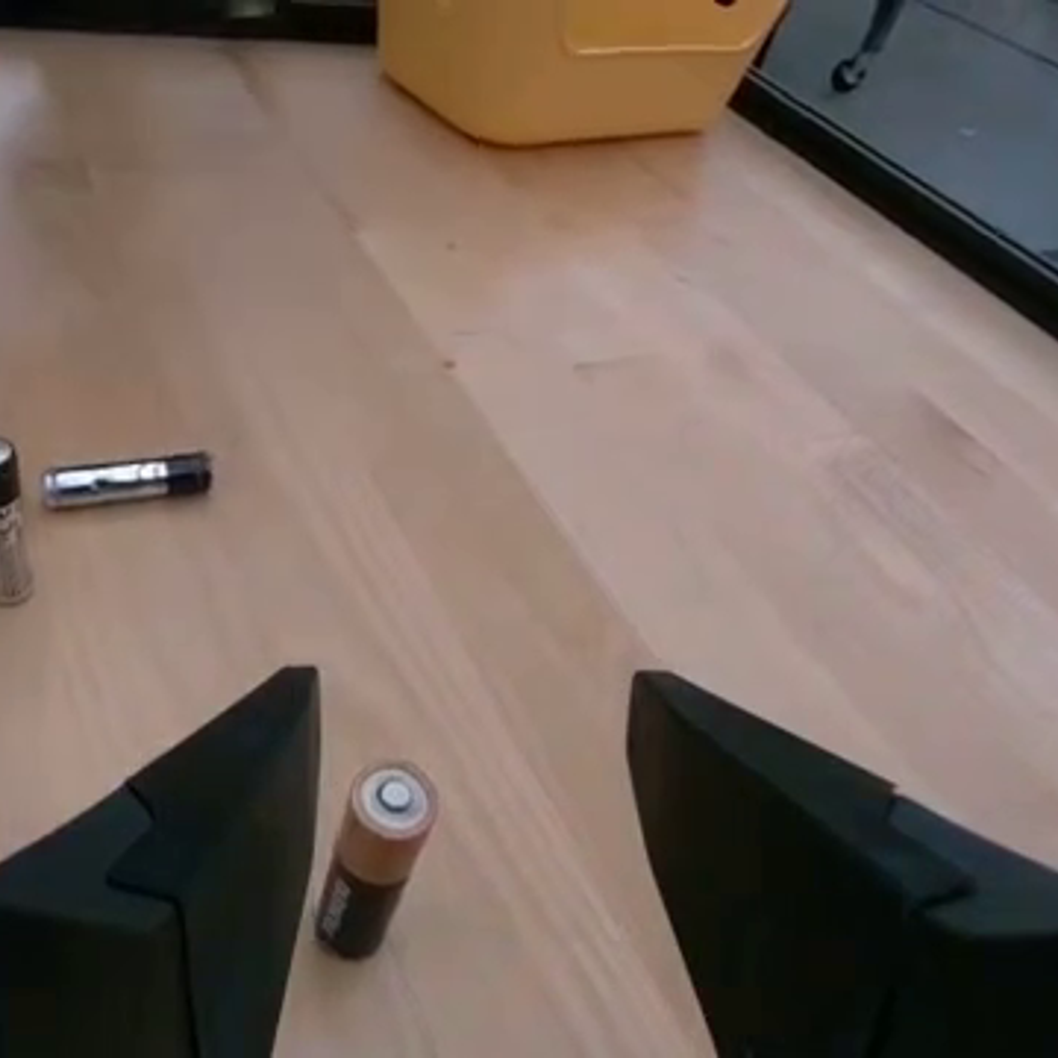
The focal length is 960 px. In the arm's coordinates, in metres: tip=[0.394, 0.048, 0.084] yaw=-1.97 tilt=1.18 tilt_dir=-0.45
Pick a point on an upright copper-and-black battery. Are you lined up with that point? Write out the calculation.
Upright copper-and-black battery: at (371, 853)
Going straight down, the gripper lands at: (391, 1011)
Gap right in the image ≈ -0.008 m
Gap up in the image ≈ 0.009 m
Image right, in the arm's axes = (cos(yaw), sin(yaw)) = (cos(-1.97), sin(-1.97)) = (-0.389, -0.921)
Image up, in the arm's axes = (-sin(yaw), cos(yaw)) = (0.921, -0.389)
Move = gap right * image right + gap up * image up = -0.008 * (-0.389, -0.921) + 0.009 * (0.921, -0.389) = (0.011, 0.004) m
New position = tip + move = (0.394, 0.048) + (0.011, 0.004) = (0.405, 0.052) m
Length of the move = sqrt(0.011^2 + 0.004^2) = 0.012 m
Lined up (within 0.02 m)? 0.012 < 0.02, so yes
